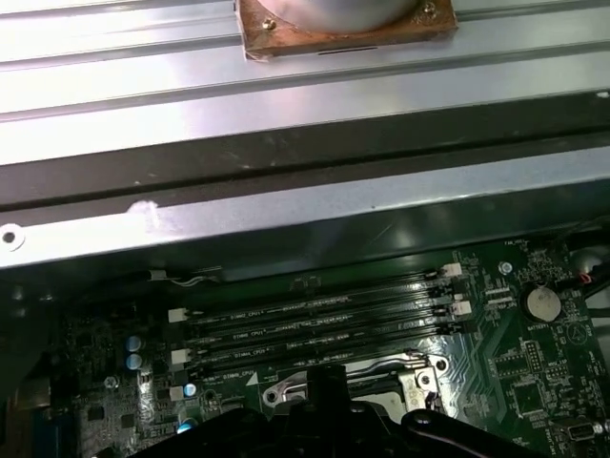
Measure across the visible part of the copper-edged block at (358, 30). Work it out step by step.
True size ≈ 15.7 cm
Edges: (240, 30), (454, 30)
Size in pixels = 454 - 240 = 214 px
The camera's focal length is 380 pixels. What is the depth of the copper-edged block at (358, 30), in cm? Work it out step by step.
Depth = focal length * true size / size in pixels = 380 * 15.7 / 214 = 27.9 cm
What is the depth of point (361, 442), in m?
0.10
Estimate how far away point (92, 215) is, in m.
0.07
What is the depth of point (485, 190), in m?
0.07
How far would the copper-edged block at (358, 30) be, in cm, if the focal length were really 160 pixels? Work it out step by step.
Depth = focal length * true size / size in pixels = 160 * 15.7 / 214 = 11.7 cm
